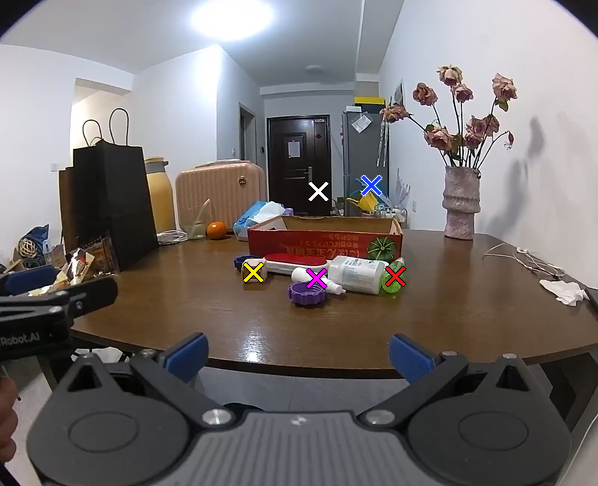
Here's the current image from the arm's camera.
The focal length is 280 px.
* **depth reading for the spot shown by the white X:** 199in
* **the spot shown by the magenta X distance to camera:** 17in
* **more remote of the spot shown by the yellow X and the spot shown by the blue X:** The spot shown by the blue X
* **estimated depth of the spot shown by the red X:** 17in
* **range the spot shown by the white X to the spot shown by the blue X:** 91in
